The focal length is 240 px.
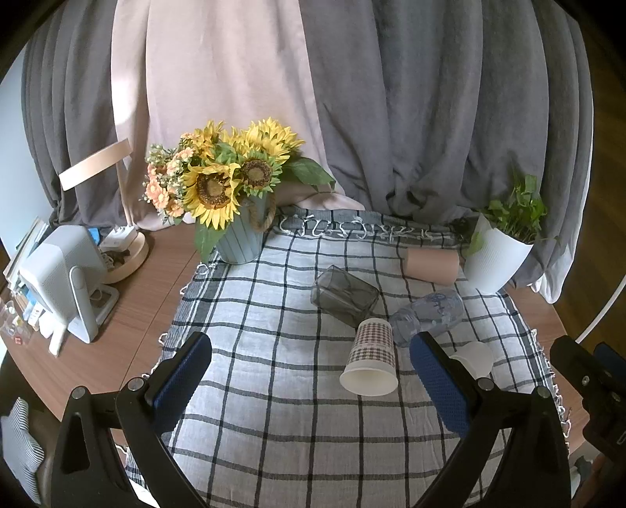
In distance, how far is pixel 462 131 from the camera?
0.34 metres

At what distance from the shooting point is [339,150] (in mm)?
524

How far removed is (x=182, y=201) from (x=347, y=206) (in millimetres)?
405

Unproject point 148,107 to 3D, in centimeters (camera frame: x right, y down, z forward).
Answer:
(-38.7, -37.9, 38.3)

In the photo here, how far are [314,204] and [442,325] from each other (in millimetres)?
406

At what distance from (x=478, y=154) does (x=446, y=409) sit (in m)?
0.59

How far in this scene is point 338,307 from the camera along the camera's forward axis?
372 mm

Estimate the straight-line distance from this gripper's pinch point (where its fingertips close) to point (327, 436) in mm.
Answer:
215

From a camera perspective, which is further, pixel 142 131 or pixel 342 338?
pixel 142 131

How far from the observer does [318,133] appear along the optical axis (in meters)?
0.50

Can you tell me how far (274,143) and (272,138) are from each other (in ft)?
0.04

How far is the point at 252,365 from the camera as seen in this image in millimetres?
318

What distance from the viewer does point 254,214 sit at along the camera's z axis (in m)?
0.41

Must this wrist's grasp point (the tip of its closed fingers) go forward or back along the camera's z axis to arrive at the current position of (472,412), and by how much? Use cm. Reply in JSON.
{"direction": "back", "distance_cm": 7.8}

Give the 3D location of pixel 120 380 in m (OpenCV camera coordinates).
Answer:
(-0.311, 0.188, 0.267)

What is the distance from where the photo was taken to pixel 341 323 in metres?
0.38

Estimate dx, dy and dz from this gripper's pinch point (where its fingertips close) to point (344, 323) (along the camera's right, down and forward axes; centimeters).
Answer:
(5.5, 6.0, 25.3)

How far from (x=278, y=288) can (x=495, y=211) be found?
437mm

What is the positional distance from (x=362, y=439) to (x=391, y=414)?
0.176 feet

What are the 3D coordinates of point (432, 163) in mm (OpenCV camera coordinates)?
(259, -217, 432)

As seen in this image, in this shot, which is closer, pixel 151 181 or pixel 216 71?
pixel 151 181

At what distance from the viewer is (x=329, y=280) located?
1.253 feet

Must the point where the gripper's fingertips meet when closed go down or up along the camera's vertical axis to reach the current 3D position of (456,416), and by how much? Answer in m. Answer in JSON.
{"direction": "down", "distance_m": 0.017}

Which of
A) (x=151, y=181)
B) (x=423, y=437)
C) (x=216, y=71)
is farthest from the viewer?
(x=216, y=71)

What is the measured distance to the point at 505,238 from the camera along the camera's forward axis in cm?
33.8

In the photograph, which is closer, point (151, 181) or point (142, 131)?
point (151, 181)

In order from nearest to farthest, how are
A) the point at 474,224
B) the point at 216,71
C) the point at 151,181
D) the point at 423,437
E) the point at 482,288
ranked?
the point at 423,437 → the point at 151,181 → the point at 216,71 → the point at 482,288 → the point at 474,224
